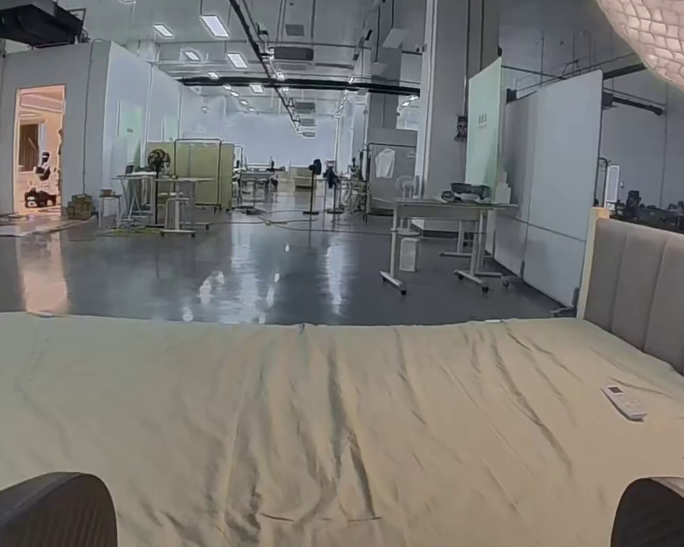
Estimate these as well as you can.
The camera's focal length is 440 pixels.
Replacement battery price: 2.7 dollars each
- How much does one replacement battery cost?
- One replacement battery costs 2.7 dollars.
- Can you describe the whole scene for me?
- A bed with a wrinkled tan sheet fills the foreground, and two dark gripper tips show at the bottom corners. Behind it is a large indoor workspace with a shiny grey floor, wheeled tables, partitions and ceiling lights. A doorway on the left opens into a warmly lit room.
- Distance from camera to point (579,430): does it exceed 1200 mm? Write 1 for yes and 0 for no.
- 0
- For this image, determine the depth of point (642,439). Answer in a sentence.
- The distance between the lens and point (642,439) is 680 mm.
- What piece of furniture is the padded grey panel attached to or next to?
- The padded grey panel is next to the bed, at its right end.
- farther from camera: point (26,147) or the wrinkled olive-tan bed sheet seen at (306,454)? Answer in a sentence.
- Measured from the camera, the farther of point (26,147) and the wrinkled olive-tan bed sheet seen at (306,454) is point (26,147).
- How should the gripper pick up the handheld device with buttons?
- Gently, by its long sides
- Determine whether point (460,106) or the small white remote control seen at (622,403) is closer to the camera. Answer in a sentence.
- The nearer to the camera, of point (460,106) and the small white remote control seen at (622,403), is the small white remote control seen at (622,403).
